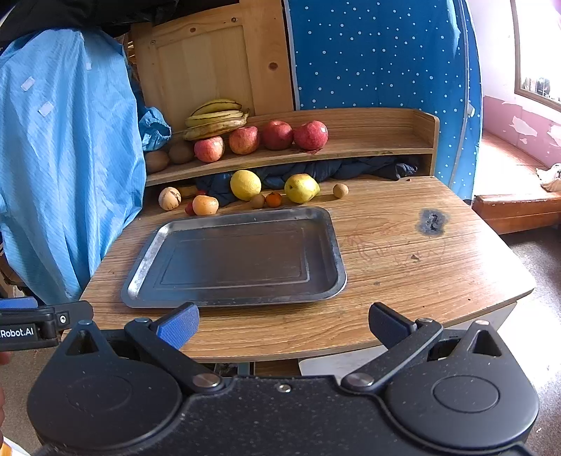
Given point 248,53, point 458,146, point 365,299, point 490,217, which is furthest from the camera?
point 490,217

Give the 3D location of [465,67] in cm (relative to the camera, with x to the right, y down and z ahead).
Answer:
(42.5, -40.8, 40.0)

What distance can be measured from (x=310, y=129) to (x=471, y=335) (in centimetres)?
47.8

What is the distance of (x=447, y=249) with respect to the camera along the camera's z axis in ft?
1.093

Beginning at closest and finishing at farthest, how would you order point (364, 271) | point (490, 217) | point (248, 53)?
point (364, 271) → point (248, 53) → point (490, 217)

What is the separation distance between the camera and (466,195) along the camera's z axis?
598mm

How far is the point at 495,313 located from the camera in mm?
246

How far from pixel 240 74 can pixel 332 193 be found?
33.3cm

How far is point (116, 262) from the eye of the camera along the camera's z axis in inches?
15.44

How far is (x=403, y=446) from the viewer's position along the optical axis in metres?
0.034

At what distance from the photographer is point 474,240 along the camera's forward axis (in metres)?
0.337

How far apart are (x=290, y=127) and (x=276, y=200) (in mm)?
200

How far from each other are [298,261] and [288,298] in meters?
0.079

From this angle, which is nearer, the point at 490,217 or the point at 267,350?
the point at 267,350

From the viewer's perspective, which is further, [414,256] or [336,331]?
[414,256]

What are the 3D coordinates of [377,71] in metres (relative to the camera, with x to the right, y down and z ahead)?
(0.210, -0.384, 0.475)

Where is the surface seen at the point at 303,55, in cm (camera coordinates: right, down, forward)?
(4.2, -39.7, 45.9)

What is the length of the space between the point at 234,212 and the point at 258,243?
0.092m

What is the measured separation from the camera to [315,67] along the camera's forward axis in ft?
1.553

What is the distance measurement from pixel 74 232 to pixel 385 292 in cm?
51.3

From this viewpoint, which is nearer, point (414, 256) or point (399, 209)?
point (414, 256)

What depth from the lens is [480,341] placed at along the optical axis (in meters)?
0.071

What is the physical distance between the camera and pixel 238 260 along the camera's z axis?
0.371 metres
